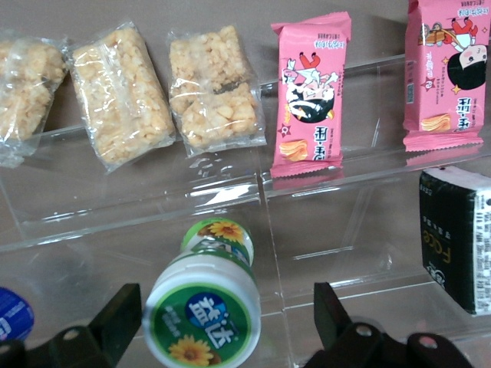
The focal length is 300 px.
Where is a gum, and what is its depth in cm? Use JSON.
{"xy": [203, 319], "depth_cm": 13.3}
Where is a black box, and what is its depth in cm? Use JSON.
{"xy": [456, 238], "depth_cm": 16.4}
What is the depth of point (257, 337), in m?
0.137
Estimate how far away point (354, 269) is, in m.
0.308
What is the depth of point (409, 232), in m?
0.300
